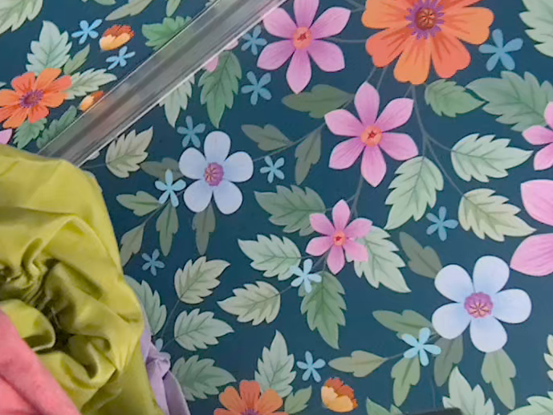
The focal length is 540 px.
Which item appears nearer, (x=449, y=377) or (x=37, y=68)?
(x=37, y=68)

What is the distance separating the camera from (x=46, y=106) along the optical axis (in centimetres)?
54.8

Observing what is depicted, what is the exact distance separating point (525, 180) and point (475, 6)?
0.164m

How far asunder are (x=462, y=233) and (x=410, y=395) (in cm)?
16.5

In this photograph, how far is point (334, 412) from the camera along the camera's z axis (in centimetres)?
58.7

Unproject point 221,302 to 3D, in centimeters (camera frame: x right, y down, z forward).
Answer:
(-6.8, 10.4, 61.3)

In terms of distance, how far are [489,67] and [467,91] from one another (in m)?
0.028

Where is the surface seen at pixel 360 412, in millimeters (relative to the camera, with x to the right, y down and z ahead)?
(86, 209, 582)

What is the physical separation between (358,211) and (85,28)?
319 mm

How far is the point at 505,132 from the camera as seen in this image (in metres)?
0.551

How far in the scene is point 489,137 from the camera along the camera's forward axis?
55.4 cm

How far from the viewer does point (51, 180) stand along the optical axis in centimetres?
26.2

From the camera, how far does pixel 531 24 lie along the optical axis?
547 millimetres

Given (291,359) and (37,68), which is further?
(291,359)

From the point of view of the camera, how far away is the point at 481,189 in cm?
55.6

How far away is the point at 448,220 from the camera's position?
0.562 meters

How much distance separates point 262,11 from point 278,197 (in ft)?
0.614

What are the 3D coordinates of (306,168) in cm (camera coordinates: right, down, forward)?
(2.7, -3.8, 59.3)

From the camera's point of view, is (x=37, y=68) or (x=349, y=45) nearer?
(x=37, y=68)

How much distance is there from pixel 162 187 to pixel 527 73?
1.287 feet

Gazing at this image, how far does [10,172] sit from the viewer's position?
0.818 feet
